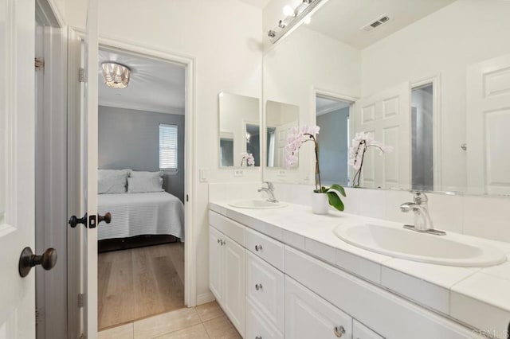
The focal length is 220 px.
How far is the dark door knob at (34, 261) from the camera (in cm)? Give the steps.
Edge pixels: (18, 261), (57, 261)
Actual span ≈ 9.0 cm
Span in pixels = 57 − 18 = 39 px
Distance = focal length × actual span / span in pixels = 220 × 9.0 / 39 = 50.8 cm
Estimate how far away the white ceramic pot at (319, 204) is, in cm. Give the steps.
Edge pixels: (320, 192), (320, 214)
Actual span ≈ 13.8 cm
Span in pixels = 214 − 192 = 22 px
Distance = focal length × actual span / span in pixels = 220 × 13.8 / 22 = 138.0 cm
